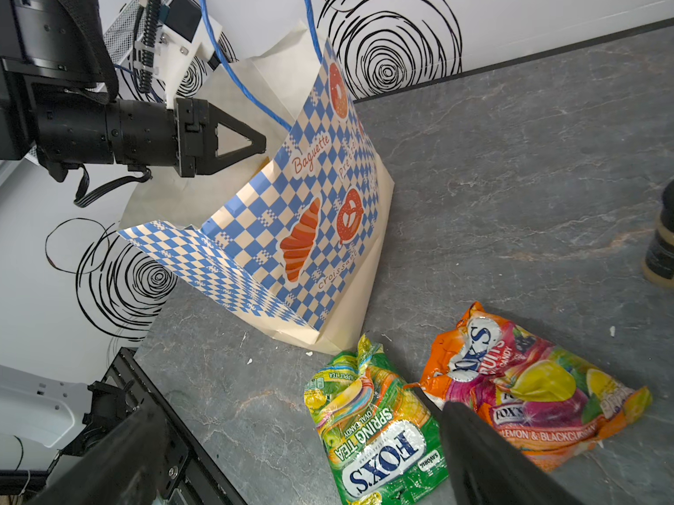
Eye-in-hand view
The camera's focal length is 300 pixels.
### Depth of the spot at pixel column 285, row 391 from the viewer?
About 416 millimeters.

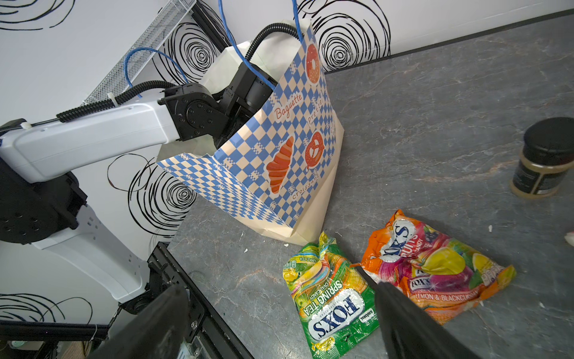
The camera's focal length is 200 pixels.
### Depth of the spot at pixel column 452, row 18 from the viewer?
About 444 millimeters.

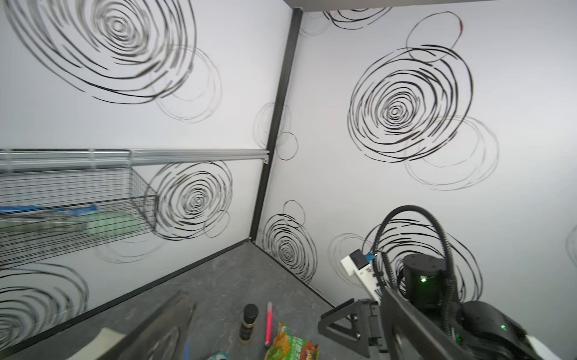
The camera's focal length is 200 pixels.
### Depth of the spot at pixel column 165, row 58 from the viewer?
About 506 millimeters.

